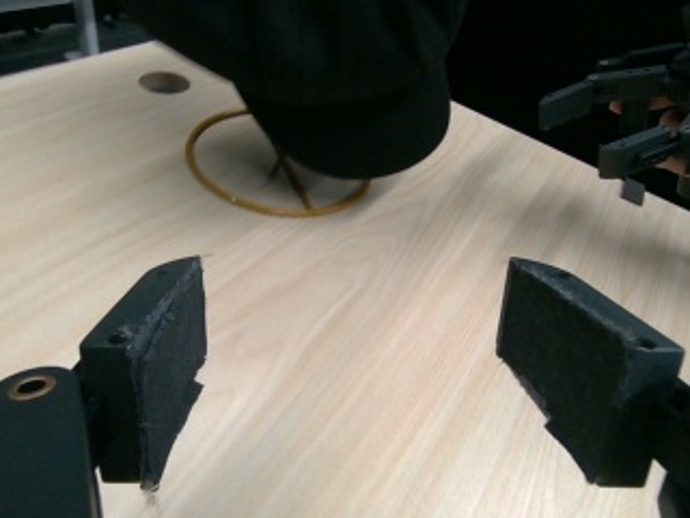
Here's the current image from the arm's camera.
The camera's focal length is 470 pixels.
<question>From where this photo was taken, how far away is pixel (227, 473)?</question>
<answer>0.215 m</answer>
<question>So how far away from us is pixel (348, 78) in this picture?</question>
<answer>0.256 m</answer>
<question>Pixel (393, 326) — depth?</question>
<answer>0.302 m</answer>
